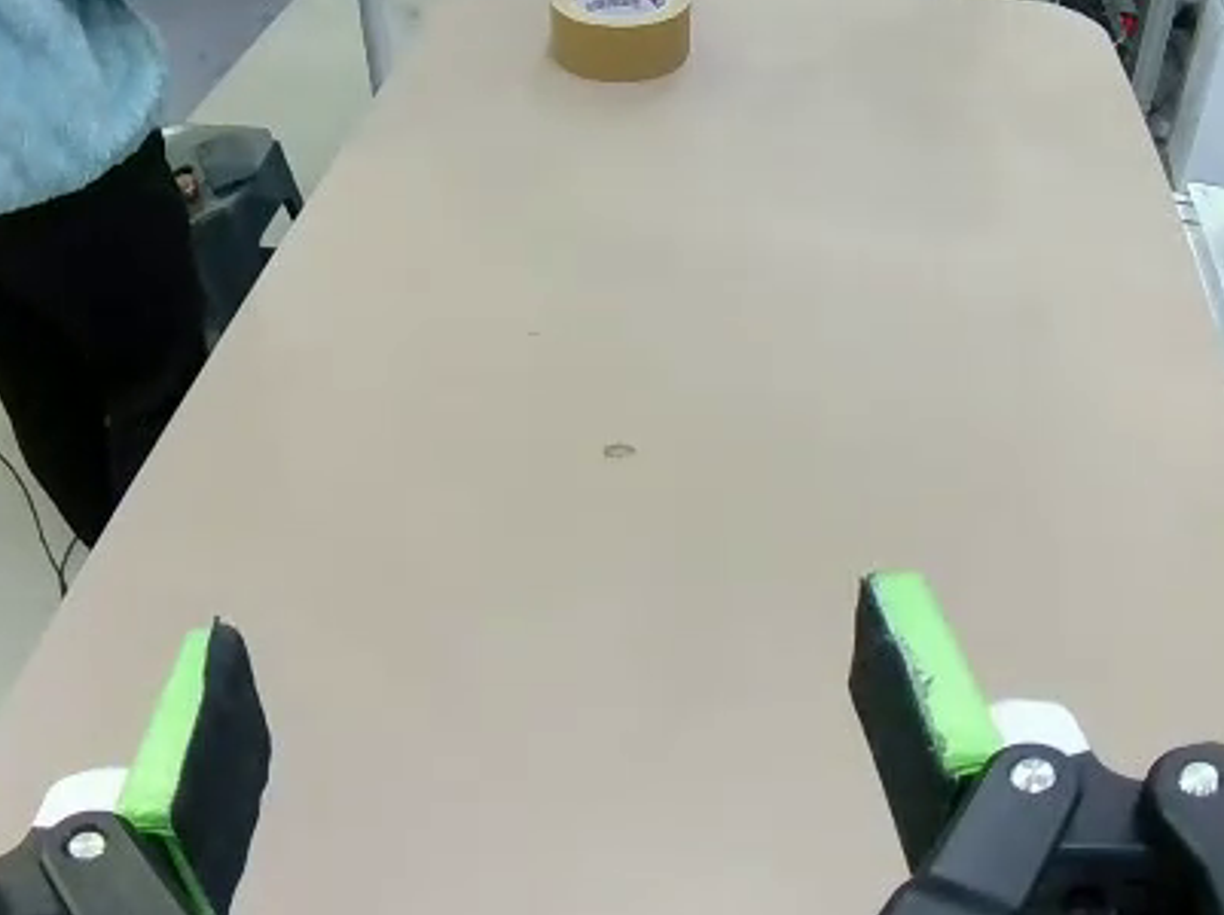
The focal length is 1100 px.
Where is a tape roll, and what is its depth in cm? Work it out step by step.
Location: (624, 19)
Opposite edges: (554, 28), (691, 28)
Size in the image = 691 - 554 = 137 px
Actual size ≈ 10.5 cm
Distance from the camera = focal length * actual size / size in the image = 1100 * 10.5 / 137 = 84.3 cm
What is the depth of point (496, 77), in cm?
83.5
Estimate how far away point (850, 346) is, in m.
0.592
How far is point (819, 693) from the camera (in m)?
0.439
